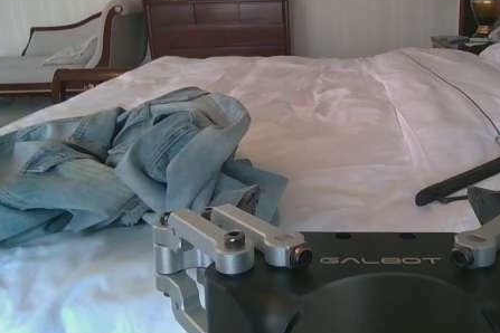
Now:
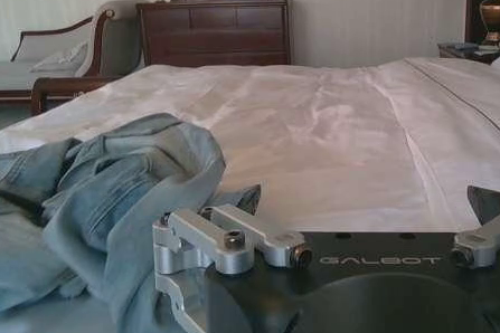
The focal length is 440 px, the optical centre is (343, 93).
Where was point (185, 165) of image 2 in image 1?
[217, 122]
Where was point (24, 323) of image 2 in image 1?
[100, 239]
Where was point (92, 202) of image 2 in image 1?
[153, 145]
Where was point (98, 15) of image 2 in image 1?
[107, 10]
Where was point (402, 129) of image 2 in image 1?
[393, 106]
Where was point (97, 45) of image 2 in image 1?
[106, 39]
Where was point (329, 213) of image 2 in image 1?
[330, 169]
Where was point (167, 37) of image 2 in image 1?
[172, 32]
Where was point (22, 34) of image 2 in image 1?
[32, 29]
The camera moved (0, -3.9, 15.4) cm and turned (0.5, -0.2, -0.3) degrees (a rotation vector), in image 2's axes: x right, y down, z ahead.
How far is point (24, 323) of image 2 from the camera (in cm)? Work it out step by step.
Same point in image 1: (100, 239)
Lens distortion: small
Without the rotation = (100, 239) rotated by (-0.5, 0.2, 0.3) degrees = (101, 242)
Shift in y = 242 − 323 = -81 px
Pixels from centre = 242 − 93 = 149 px
Depth = (focal length × move down − pixels from centre × move ahead) ÷ shift = (440 × (-3.9) − 149 × 15.4) ÷ (-81) = (-1716 − 2294.6) ÷ (-81) = -4010.6 ÷ (-81) = 49.5 cm
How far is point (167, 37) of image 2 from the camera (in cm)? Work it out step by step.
Same point in image 1: (172, 32)
Lens distortion: small
Without the rotation = (172, 32) rotated by (-0.5, 0.2, 0.3) degrees = (174, 35)
Shift in x = 174 − 167 = 7 px, too small to triangulate
Depth ≈ 346.8 cm
